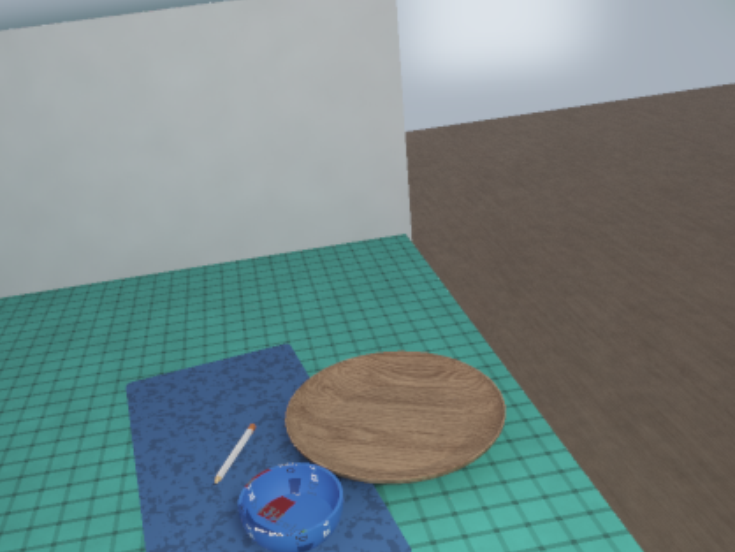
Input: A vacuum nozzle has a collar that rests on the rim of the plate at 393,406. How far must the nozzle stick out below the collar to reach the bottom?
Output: 2.4 centimeters
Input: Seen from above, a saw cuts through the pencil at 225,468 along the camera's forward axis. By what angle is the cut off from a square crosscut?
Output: 75 degrees
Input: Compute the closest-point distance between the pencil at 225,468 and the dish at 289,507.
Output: 5.9 centimeters
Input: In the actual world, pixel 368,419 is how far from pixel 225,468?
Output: 17.0 centimeters
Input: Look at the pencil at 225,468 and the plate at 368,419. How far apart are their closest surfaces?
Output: 4.2 centimeters
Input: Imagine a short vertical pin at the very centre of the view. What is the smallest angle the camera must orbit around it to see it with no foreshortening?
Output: 24 degrees
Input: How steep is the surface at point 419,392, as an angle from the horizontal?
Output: 2 degrees
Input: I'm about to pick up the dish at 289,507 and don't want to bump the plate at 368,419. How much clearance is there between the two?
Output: 0.8 centimeters
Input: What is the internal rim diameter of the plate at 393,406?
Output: 23.6 centimeters
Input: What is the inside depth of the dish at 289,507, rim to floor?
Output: 2.8 centimeters
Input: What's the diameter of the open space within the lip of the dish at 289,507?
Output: 9.2 centimeters
